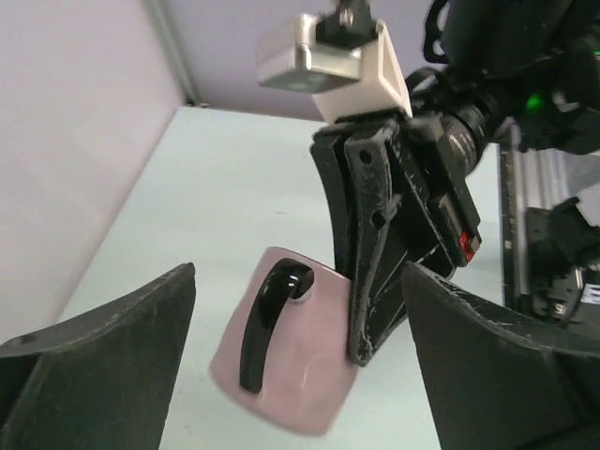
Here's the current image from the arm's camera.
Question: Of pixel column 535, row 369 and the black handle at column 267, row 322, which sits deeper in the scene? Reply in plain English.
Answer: Of pixel column 535, row 369 and the black handle at column 267, row 322, the one sitting further away is the black handle at column 267, row 322.

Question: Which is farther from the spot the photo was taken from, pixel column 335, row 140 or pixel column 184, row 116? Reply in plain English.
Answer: Seen from the camera, of pixel column 335, row 140 and pixel column 184, row 116 the further one is pixel column 184, row 116.

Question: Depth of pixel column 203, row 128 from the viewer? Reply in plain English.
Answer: Pixel column 203, row 128 lies at roughly 809 mm from the camera.

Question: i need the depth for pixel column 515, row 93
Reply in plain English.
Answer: From the lens, pixel column 515, row 93 is about 232 mm away.

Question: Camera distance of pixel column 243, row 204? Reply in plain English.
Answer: Seen from the camera, pixel column 243, row 204 lies at a depth of 696 mm.

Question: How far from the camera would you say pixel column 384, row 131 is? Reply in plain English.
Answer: The depth of pixel column 384, row 131 is 173 mm.

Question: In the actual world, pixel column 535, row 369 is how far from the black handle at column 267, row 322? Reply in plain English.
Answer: The real-world distance between pixel column 535, row 369 and the black handle at column 267, row 322 is approximately 125 mm.

